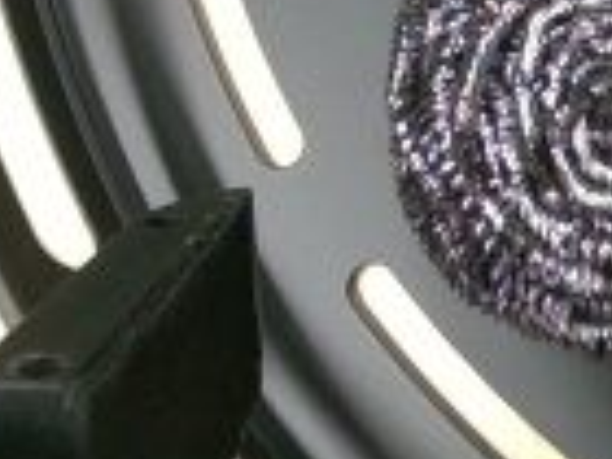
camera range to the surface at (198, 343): 0.086 meters
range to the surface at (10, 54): 0.177 meters
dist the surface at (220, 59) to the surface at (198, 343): 0.087 meters
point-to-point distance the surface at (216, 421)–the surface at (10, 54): 0.108 meters
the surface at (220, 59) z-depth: 0.163 meters
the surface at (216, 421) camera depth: 0.090 meters
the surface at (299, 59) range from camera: 0.159 meters
